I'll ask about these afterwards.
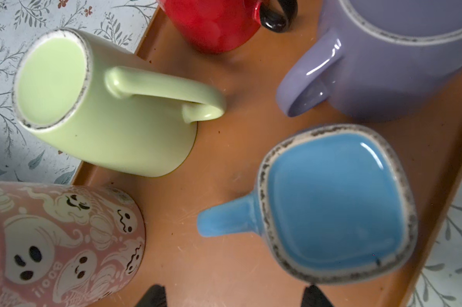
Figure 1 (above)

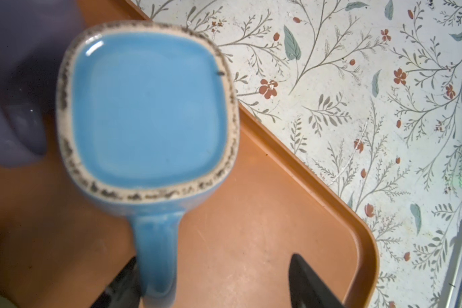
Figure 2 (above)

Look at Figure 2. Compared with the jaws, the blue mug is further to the left in the image.
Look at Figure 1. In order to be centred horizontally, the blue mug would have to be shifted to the left.
